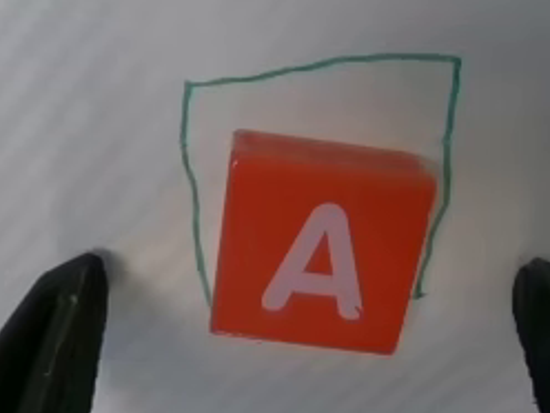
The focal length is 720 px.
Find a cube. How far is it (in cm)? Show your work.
Location: (316, 243)
Endpoints: (310, 346), (337, 143)
Apparent size = sqrt((337 - 310)**2 + (346 - 143)**2) = 205 px
True size ~ 3.1 cm
Distance = focal length * true size / apparent size = 720 * 3.1 / 205 = 10.9 cm
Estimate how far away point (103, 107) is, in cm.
11.1
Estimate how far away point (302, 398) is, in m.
0.14
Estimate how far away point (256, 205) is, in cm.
10.3
